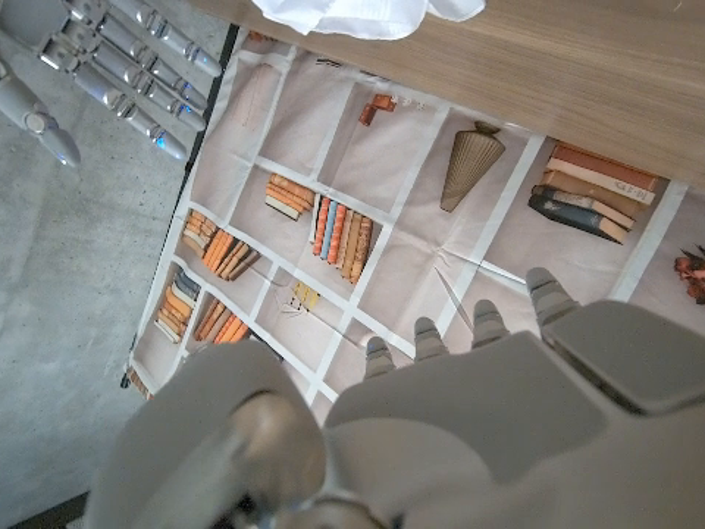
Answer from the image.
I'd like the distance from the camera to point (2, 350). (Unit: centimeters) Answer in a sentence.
The depth of point (2, 350) is 80.4 cm.

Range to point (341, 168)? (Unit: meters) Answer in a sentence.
Looking through the camera, point (341, 168) is about 0.615 m away.

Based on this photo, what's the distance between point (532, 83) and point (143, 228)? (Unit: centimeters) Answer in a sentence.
The distance of point (532, 83) from point (143, 228) is about 97.9 cm.

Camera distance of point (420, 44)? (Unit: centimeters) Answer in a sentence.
In this image, the depth of point (420, 44) is roughly 43.0 cm.

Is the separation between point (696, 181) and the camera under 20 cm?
no

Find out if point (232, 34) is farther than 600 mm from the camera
yes

